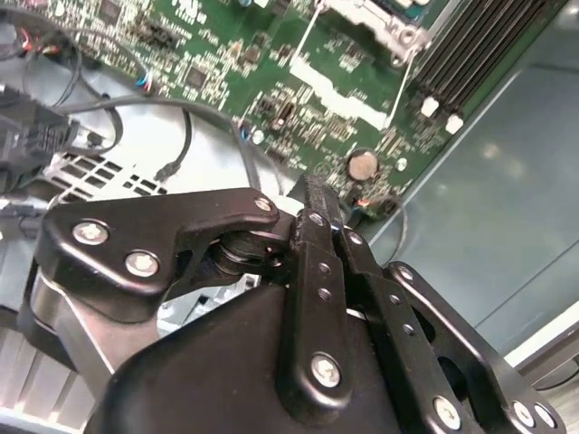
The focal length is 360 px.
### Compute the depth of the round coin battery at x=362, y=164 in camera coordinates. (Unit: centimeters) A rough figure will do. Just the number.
25

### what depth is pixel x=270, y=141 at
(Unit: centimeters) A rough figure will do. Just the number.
25

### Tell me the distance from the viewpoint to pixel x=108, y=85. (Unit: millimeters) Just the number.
239

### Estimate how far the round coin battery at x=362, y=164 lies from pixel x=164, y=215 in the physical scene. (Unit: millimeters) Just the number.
184

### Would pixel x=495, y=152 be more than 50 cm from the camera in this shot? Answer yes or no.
no

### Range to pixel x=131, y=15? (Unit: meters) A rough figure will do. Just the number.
0.21

